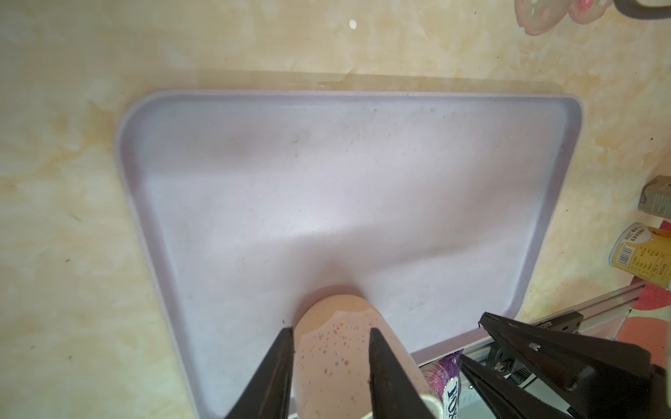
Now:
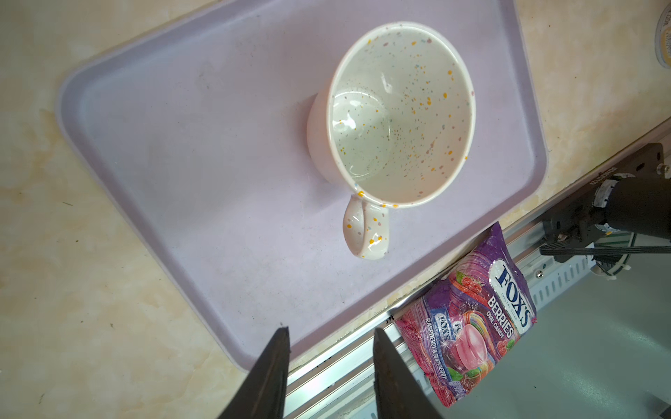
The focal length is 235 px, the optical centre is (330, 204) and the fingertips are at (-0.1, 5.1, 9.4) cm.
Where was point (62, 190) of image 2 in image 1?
[74, 199]
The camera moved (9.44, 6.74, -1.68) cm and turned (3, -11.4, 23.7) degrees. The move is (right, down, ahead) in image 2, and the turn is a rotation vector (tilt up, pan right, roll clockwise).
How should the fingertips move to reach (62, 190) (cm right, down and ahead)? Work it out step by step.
Match in image 1: (74, 199)
Lens distortion: small
Corrected for the turn = (74, 199) rotated by (-3, 11.4, -23.7) degrees = (174, 290)
Parallax in x = 174 - 62 = 112 px
Pixels from centre = 174 - 330 = -156 px
Depth = (focal length * move right - pixels from centre * move ahead) / parallax = (235 * 9.44 - (-156) * (-1.68)) / 112 = (2218.4 - 262.08) / 112 = 1956.32 / 112 = 17.5 cm
Right of the camera = (x - centre x) * depth / focal length = (62 - 330) * 17.5 / 235 = -20.0 cm
Down from the camera = (y - centre y) * depth / focal length = (190 - 204) * 17.5 / 235 = -1.0 cm
Offset = (right, down, depth) - fingertips = (-20.0, -1.0, 17.5) - (-0.1, 5.1, 9.4) = (-19.9, -6.1, 8.1) cm
Between the fingers? no
